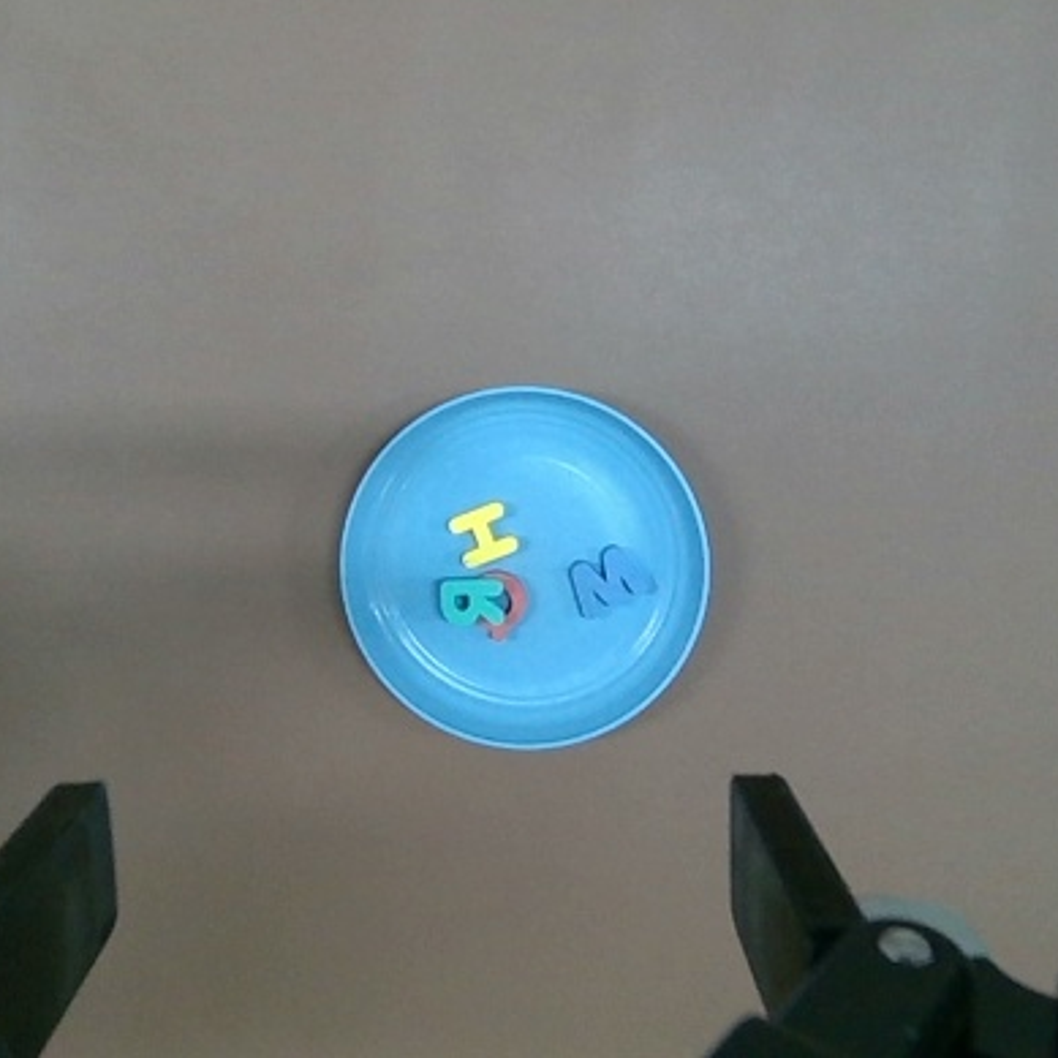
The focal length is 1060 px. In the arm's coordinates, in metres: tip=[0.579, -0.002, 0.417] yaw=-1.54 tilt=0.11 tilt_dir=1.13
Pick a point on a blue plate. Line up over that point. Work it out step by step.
Blue plate: at (526, 548)
Where the gripper would land: (539, 467)
Offset right in the image ≈ -0.008 m
Offset up in the image ≈ -0.044 m
Image right, in the arm's axes = (cos(yaw), sin(yaw)) = (cos(-1.54), sin(-1.54)) = (0.031, -1.000)
Image up, in the arm's axes = (-sin(yaw), cos(yaw)) = (1.000, 0.031)
Move = offset right × image right + offset up × image up = -0.008 × (0.031, -1.000) + (-0.044) × (1.000, 0.031) = (-0.044, 0.007) m
Target = tip + move = (0.579, -0.002) + (-0.044, 0.007) = (0.535, 0.005) m
Length of the move = √((-0.044)² + 0.007²) = 0.045 m
Lined up to begin with (within 0.02 m)? 0.045 ≥ 0.02, so no
